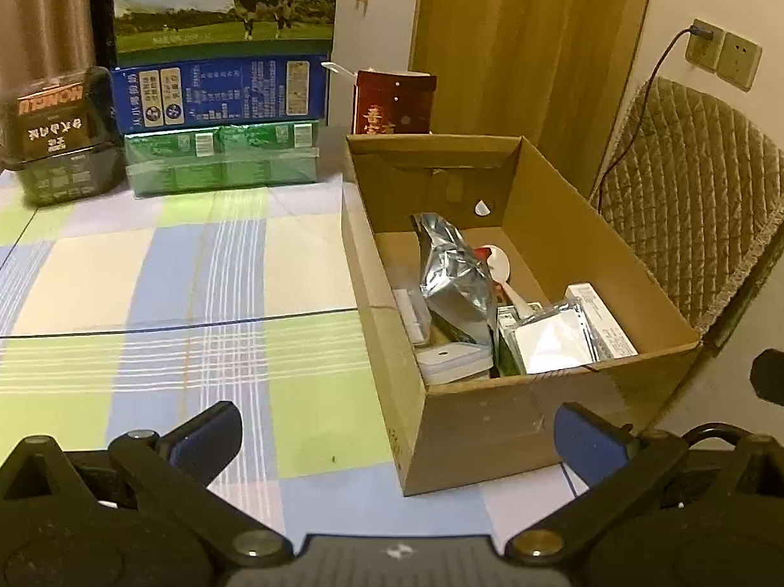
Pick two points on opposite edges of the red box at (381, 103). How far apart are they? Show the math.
True span ≈ 10.0 cm
Opposite edges: (353, 102), (432, 105)
Apparent span = sqrt((432 - 353)^2 + (105 - 102)^2) = 79 px
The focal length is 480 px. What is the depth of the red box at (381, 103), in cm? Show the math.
Depth = focal length * true span / apparent span = 480 * 10.0 / 79 = 60.8 cm
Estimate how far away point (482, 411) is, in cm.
26.5
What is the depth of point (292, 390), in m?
0.390
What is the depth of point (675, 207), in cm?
75.3
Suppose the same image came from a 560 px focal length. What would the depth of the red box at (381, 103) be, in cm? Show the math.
Depth = focal length * true span / apparent span = 560 * 10.0 / 79 = 70.9 cm
